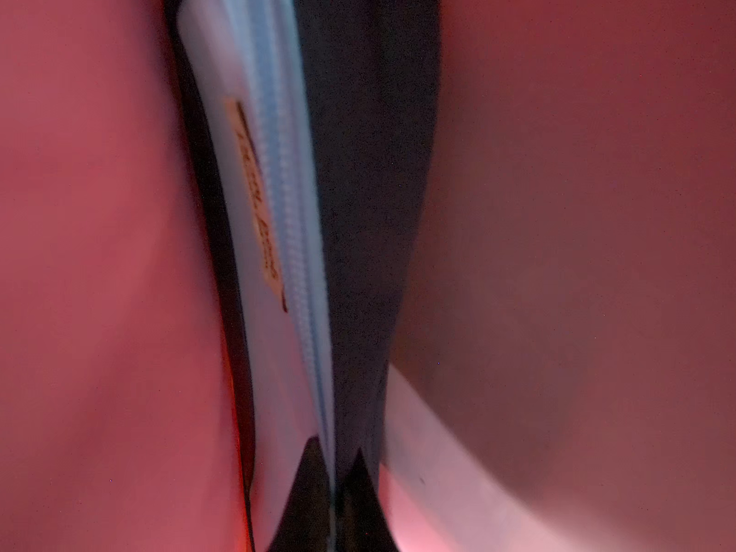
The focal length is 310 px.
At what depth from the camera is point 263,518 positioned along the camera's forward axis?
23.6cm

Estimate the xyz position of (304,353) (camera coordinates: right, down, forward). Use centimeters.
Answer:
(-1.7, 1.9, 7.8)

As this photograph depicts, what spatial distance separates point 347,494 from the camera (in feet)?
0.229

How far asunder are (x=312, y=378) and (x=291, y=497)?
2.4 cm

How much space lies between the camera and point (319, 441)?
0.294 feet

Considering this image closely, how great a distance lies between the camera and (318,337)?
75 millimetres

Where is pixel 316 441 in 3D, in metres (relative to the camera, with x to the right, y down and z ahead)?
(-0.015, 0.045, 0.088)

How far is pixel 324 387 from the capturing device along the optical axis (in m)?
0.077

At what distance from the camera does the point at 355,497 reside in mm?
70

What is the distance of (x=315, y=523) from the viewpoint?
0.064 metres

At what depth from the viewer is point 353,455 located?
0.082 meters
